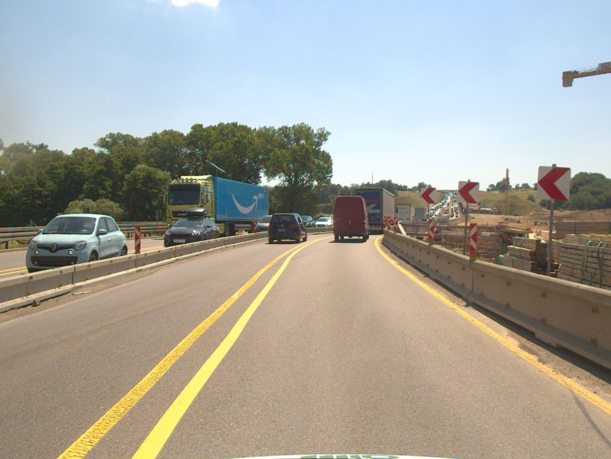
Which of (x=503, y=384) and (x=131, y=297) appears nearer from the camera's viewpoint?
(x=503, y=384)

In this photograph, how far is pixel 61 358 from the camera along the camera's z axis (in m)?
6.83

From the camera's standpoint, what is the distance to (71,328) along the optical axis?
8629mm

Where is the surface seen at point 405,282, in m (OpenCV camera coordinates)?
(2.51, 1.26, 15.36)

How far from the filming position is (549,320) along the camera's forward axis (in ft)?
27.6

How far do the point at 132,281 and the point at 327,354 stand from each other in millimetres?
8840

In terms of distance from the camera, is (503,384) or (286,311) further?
(286,311)

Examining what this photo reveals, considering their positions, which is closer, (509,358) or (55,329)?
(509,358)

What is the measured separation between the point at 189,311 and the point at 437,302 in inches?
188

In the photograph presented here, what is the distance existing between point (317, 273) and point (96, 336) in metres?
9.53

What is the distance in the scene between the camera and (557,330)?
8.06m

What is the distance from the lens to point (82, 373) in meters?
6.20

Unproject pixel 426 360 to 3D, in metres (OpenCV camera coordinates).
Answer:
(1.40, 1.45, 7.10)

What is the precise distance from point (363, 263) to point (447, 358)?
13.4 m

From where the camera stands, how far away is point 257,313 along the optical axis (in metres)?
10.3

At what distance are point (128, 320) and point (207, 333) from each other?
152 centimetres

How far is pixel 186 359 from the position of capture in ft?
22.7

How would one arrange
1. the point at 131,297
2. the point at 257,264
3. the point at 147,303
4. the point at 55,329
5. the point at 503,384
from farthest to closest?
the point at 257,264 > the point at 131,297 > the point at 147,303 > the point at 55,329 > the point at 503,384

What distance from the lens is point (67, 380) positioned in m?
5.88

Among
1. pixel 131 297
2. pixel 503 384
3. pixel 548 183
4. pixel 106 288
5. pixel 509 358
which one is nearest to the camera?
pixel 503 384

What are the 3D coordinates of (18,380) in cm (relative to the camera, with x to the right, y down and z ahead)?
(-273, 136, 594)

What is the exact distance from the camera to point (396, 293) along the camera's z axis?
13300 millimetres

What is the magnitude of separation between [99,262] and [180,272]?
386 centimetres
